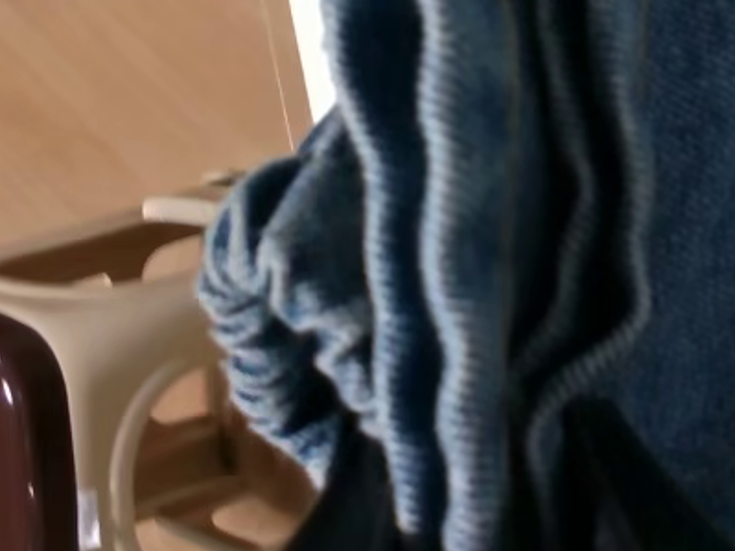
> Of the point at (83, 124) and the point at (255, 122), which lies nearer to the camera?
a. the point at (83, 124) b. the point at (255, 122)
b
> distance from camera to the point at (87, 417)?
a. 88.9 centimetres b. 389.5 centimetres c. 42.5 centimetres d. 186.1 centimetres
a
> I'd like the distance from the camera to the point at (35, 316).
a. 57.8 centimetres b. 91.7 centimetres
b
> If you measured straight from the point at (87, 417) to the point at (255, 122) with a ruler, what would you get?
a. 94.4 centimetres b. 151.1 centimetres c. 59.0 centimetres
c
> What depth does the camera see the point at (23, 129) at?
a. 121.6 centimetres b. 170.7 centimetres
b
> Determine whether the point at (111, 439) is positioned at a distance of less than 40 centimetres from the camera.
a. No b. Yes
a
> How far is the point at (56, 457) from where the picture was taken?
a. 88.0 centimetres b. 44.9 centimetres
a
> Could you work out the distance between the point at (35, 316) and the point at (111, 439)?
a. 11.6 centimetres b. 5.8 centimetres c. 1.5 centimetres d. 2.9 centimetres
a
